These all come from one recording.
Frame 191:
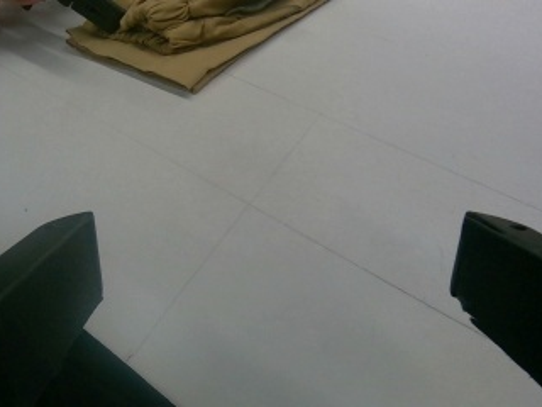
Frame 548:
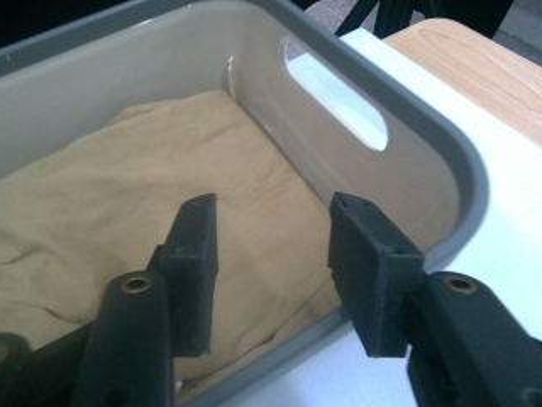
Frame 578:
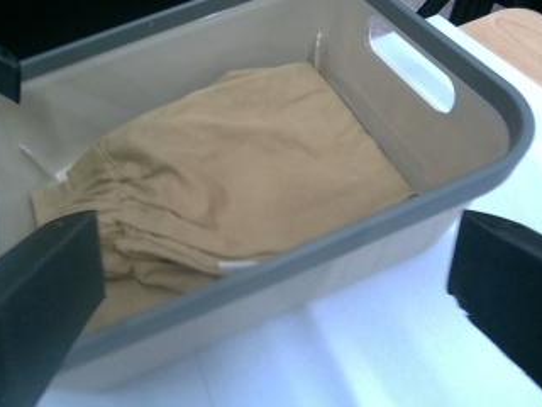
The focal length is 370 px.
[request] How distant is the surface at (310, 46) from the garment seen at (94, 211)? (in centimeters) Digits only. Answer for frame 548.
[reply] 13
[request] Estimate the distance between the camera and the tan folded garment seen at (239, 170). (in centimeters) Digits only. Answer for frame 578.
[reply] 24
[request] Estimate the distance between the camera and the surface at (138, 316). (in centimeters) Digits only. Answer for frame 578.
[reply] 12
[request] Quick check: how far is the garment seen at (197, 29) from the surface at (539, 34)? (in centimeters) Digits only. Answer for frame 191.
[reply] 29
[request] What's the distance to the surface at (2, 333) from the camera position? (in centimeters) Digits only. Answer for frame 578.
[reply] 5
